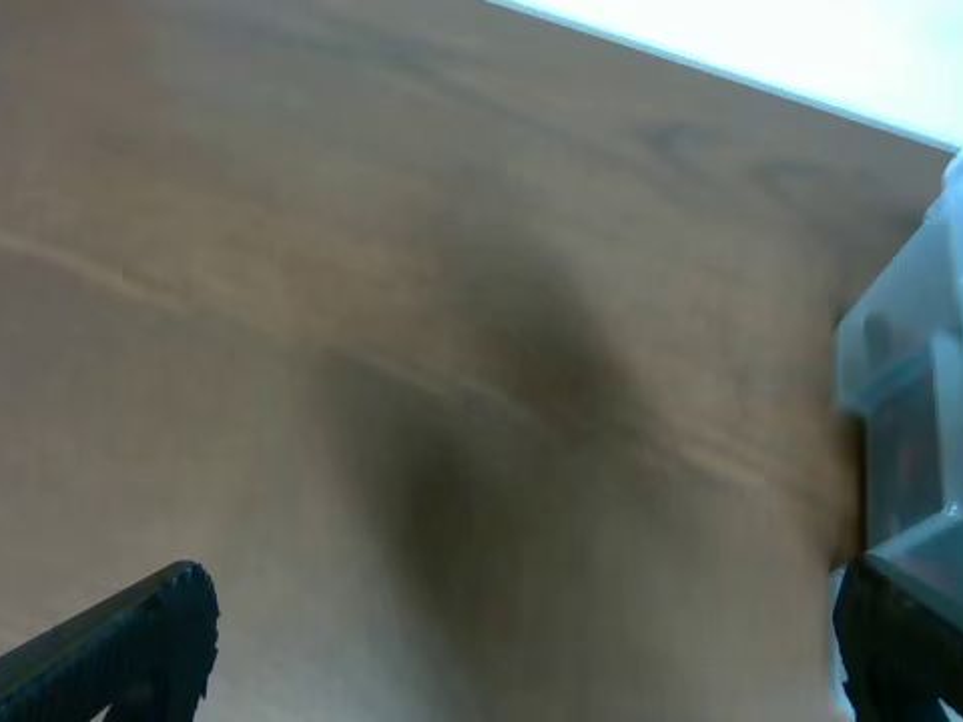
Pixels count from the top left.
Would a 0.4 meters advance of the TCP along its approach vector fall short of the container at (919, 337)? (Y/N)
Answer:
N
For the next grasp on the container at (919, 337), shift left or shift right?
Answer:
right
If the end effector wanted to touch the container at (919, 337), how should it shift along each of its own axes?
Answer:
right: 0.203 meters, down: 0.059 meters and forward: 0.224 meters
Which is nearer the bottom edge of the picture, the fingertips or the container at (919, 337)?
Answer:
the fingertips
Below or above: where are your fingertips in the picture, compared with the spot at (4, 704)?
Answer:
above
